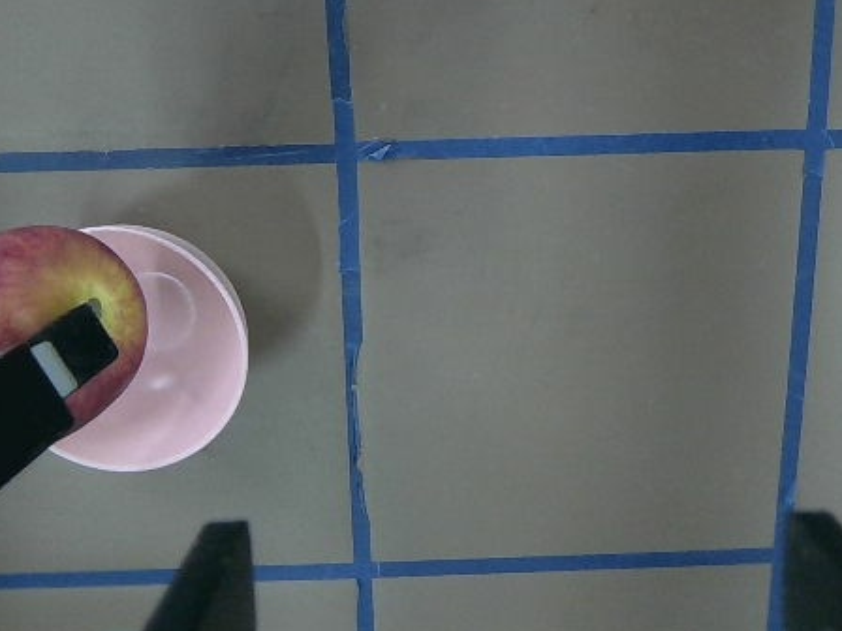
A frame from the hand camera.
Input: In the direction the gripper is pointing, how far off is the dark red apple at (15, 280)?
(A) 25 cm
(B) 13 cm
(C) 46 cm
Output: B
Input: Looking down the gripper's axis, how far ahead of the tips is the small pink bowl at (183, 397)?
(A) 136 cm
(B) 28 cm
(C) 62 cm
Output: B
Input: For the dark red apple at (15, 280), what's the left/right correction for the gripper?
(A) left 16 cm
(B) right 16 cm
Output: A
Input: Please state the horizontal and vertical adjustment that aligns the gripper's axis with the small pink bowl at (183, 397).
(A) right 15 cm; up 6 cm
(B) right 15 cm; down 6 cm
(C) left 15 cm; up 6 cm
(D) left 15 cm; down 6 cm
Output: D
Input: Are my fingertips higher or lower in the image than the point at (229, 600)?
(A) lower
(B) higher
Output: B
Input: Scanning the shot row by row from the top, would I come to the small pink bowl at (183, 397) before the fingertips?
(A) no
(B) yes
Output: B
